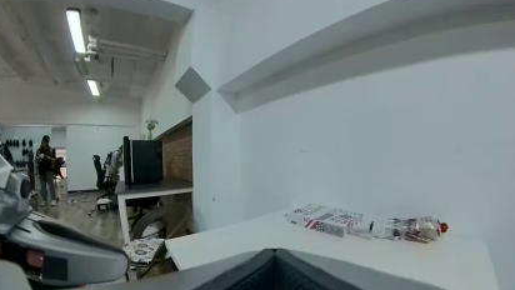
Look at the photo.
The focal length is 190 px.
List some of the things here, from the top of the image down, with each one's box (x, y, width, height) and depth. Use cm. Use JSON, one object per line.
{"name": "black computer monitor", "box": [125, 140, 37, 44], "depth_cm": 194.9}
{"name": "black office chair", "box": [92, 155, 24, 46], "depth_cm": 378.7}
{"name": "white desk", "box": [115, 179, 79, 65], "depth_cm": 140.6}
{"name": "black office chair", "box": [126, 196, 34, 33], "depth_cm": 252.5}
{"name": "white red patterned box", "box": [285, 204, 77, 34], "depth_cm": 62.1}
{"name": "clear plastic bottle", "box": [351, 216, 98, 26], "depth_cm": 44.8}

